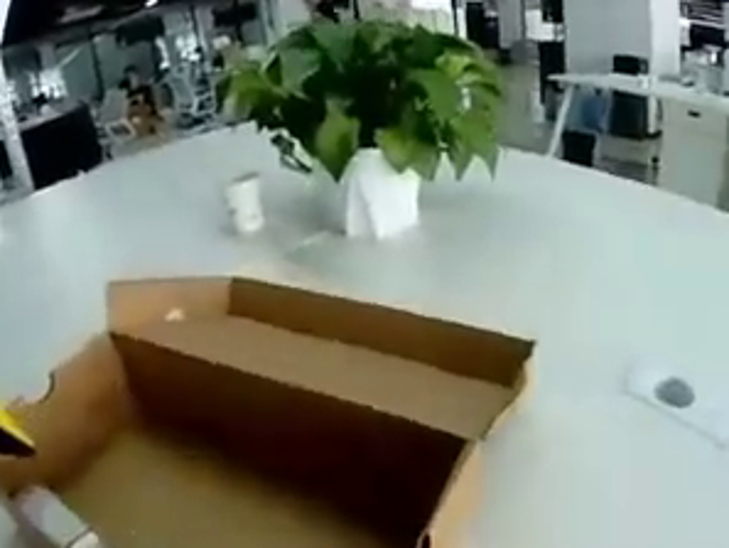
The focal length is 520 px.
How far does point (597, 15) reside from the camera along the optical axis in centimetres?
453.9

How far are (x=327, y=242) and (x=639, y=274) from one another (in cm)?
41.3

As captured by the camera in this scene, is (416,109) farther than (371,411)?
Yes

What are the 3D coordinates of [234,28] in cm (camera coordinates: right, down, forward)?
(-153.7, -313.9, 584.8)

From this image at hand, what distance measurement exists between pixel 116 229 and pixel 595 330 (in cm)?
80.2

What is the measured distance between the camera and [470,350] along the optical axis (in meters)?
0.397

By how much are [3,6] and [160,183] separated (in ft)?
16.300

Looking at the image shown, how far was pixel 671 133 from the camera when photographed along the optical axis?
259.2cm

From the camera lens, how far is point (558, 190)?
870 mm

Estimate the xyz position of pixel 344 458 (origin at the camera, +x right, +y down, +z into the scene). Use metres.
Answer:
(-0.011, 0.108, 0.291)

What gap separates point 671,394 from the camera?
38.2 centimetres

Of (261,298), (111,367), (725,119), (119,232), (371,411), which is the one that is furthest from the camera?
(725,119)

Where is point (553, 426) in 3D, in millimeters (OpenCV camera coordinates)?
(147, 112, 365)

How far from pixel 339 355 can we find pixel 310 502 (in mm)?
120

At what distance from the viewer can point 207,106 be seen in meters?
5.376

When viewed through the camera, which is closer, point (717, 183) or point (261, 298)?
point (261, 298)

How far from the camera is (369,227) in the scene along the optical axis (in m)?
0.702

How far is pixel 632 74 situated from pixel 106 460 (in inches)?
217.28

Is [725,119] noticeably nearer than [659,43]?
Yes

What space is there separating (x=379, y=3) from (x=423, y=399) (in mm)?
6378

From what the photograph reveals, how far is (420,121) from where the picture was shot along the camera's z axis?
59.0cm

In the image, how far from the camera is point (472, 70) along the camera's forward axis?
2.002 feet

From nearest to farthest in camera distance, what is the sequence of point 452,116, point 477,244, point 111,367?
point 111,367, point 452,116, point 477,244
